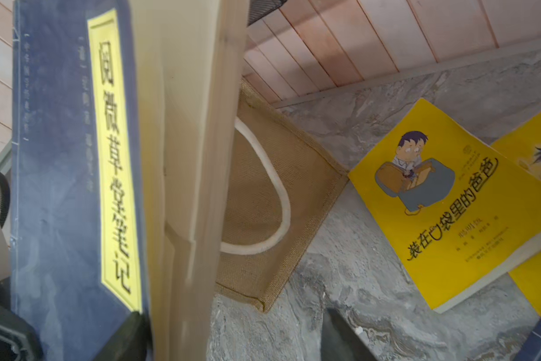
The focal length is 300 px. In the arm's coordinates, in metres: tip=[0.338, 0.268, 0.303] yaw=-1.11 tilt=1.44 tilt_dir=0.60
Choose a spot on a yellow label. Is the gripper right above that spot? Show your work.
Yellow label: pixel (120, 256)
Where the gripper would land: below the picture
Offset right in the picture ~ -0.022 m
Offset up in the picture ~ 0.018 m
Picture right, in the arm's axes = (cos(yaw), sin(yaw)) = (cos(-1.11), sin(-1.11)) = (0.445, -0.896)
Picture up, in the arm's axes = (-sin(yaw), cos(yaw)) = (0.896, 0.445)
Move = offset right * picture right + offset up * picture up = -0.022 * (0.445, -0.896) + 0.018 * (0.896, 0.445) = (0.006, 0.028) m
Goal = tip + move = (0.338, 0.268) + (0.006, 0.028) = (0.344, 0.296) m
Length of the move = sqrt(0.006**2 + 0.028**2) = 0.029 m
Lined up (within 0.02 m)? 0.029 >= 0.02, so no
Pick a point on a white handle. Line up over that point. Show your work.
White handle: pixel (271, 170)
Where the gripper would land: below the picture
Offset right in the picture ~ -0.073 m
Offset up in the picture ~ 0.245 m
Picture right, in the arm's axes = (cos(yaw), sin(yaw)) = (cos(-1.11), sin(-1.11)) = (0.445, -0.896)
Picture up, in the arm's axes = (-sin(yaw), cos(yaw)) = (0.896, 0.445)
Move = offset right * picture right + offset up * picture up = -0.073 * (0.445, -0.896) + 0.245 * (0.896, 0.445) = (0.187, 0.174) m
Goal = tip + move = (0.338, 0.268) + (0.187, 0.174) = (0.525, 0.442) m
Length of the move = sqrt(0.187**2 + 0.174**2) = 0.255 m
Lined up already (within 0.02 m)? 0.255 >= 0.02, so no
